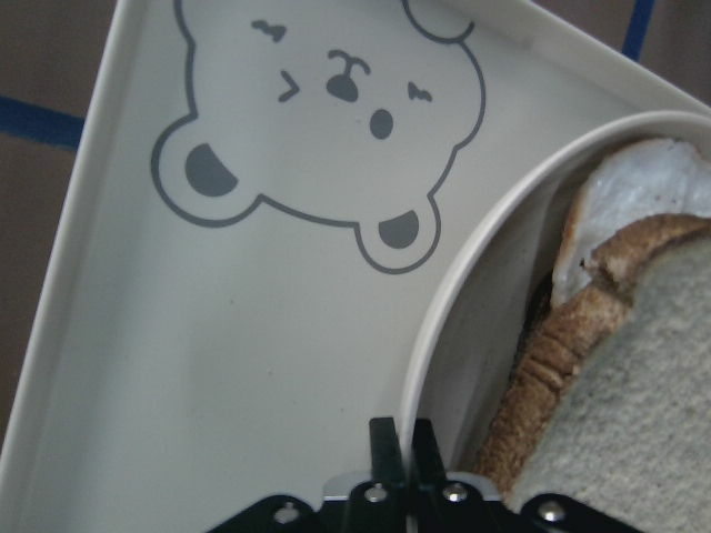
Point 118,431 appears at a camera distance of 6.1in.
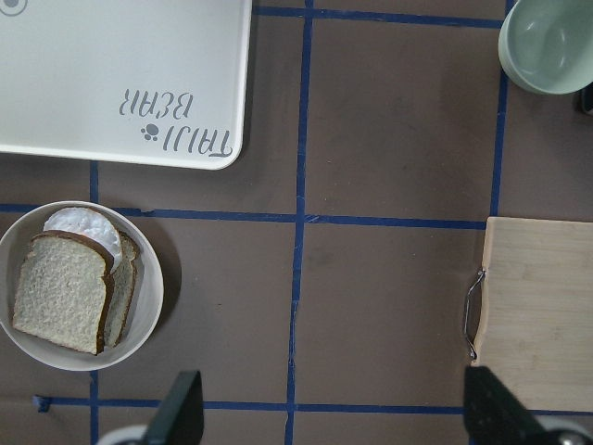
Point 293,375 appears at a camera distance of 20.9in.
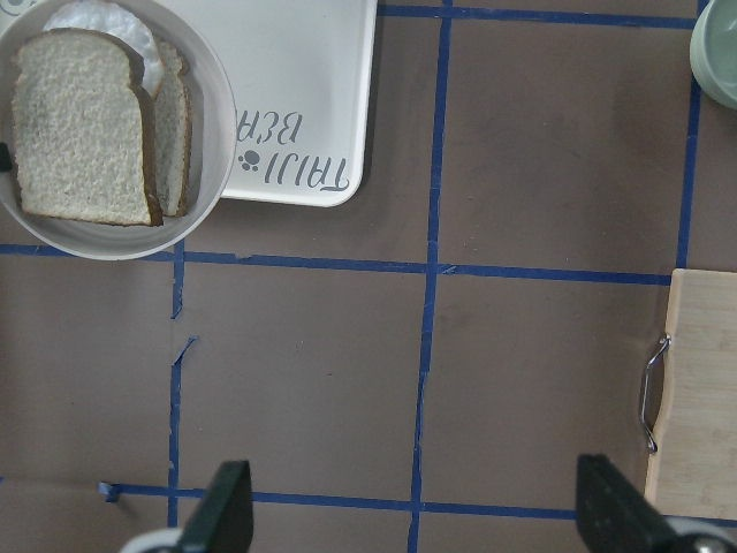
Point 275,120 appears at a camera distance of 19.7in.
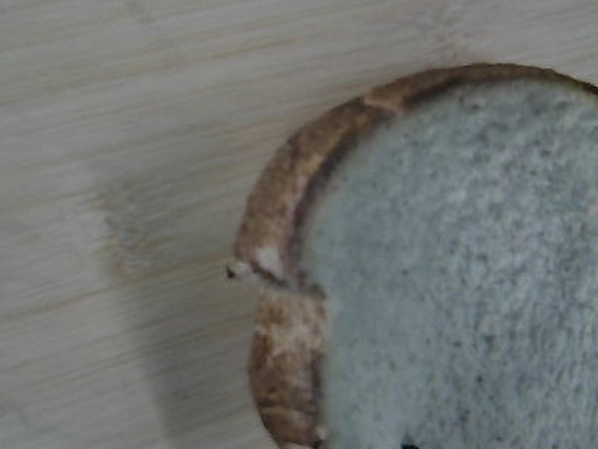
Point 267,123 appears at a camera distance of 5.4in.
